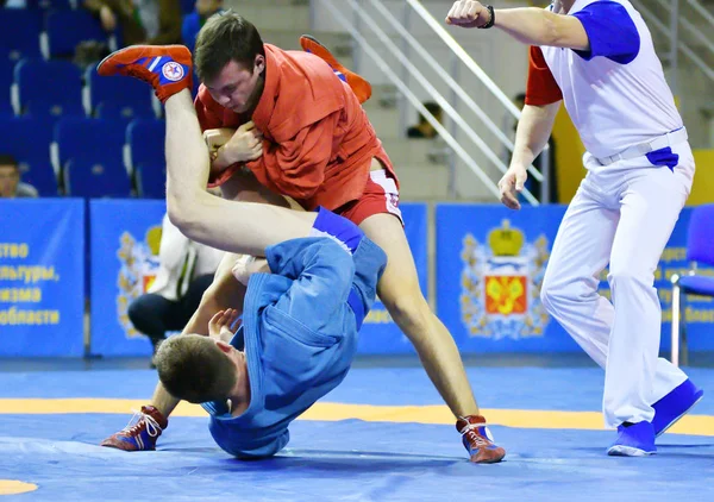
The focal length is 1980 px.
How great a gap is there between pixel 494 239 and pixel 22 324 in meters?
2.96

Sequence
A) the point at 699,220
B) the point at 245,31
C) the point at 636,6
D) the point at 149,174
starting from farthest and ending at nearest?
the point at 636,6
the point at 149,174
the point at 699,220
the point at 245,31

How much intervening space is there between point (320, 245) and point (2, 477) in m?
1.05

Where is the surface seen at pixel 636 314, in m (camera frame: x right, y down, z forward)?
(0.86, 0.20, 6.14)

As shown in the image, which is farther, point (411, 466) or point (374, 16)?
point (374, 16)

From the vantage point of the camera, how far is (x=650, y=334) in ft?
20.2

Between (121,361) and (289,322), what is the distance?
6.82 metres

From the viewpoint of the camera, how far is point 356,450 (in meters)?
6.35

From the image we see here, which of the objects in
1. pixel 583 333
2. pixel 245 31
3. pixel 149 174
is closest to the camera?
pixel 245 31

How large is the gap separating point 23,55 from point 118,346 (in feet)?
16.6

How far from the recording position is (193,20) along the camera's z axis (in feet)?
48.9

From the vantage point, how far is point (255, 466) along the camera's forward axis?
558cm

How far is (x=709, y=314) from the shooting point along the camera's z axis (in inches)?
489

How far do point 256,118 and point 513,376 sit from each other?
4906mm

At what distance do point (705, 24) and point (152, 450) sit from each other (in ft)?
39.8

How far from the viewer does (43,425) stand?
724cm

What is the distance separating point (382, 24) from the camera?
1827 cm

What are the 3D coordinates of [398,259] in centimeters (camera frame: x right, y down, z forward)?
(13, 3, 606)

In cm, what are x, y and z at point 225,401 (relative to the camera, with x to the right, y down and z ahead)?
(-36, 41, 544)

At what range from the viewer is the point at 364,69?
1763 centimetres

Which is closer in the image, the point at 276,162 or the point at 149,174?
the point at 276,162

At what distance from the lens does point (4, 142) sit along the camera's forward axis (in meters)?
14.5

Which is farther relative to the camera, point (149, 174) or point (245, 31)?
point (149, 174)
